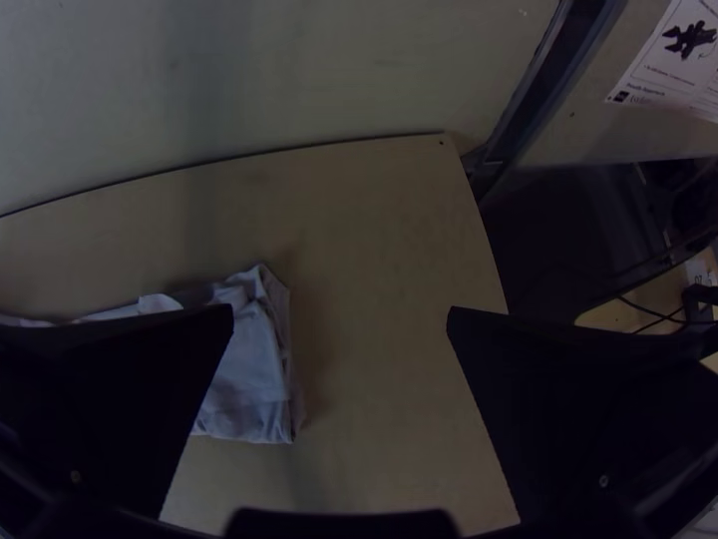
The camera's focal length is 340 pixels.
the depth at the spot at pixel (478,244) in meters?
About 0.468 meters.
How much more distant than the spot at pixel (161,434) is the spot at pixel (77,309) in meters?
by 0.326 meters
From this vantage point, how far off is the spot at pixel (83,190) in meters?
The depth is 0.462 meters.
